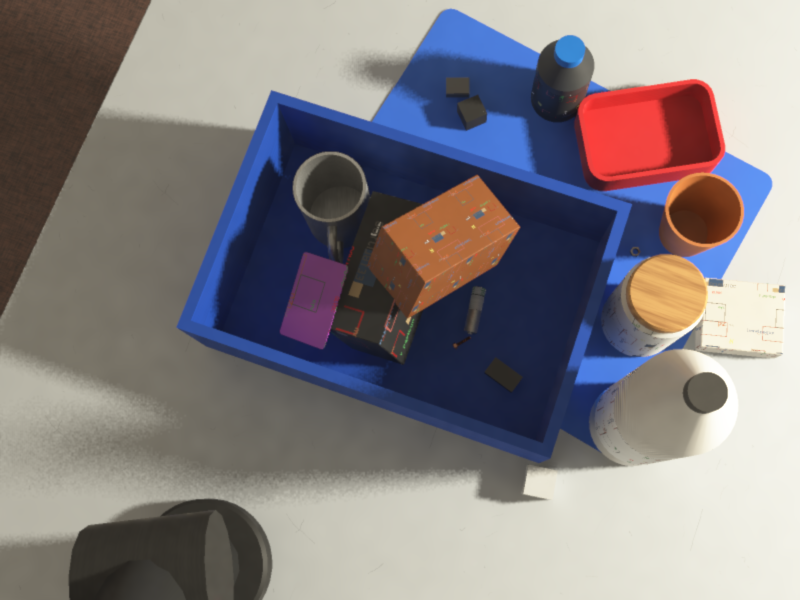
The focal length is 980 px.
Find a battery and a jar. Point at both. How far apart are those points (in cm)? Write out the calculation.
Battery: at (474, 310), depth ≈ 104.2 cm
Jar: at (654, 305), depth ≈ 90.1 cm
Gap in the image plane ≈ 15.6 cm
Depth gap = 104.2 - 90.1 = 14.1 cm
Straight-line distance = sqrt(gap in the image plane^2 + depth gap^2) = sqrt(15.6^2 + 14.1^2) = 21.0 cm
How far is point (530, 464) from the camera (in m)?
1.026
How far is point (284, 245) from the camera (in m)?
1.082
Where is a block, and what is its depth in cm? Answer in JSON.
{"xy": [457, 87], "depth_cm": 110.2}
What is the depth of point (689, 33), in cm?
111.4
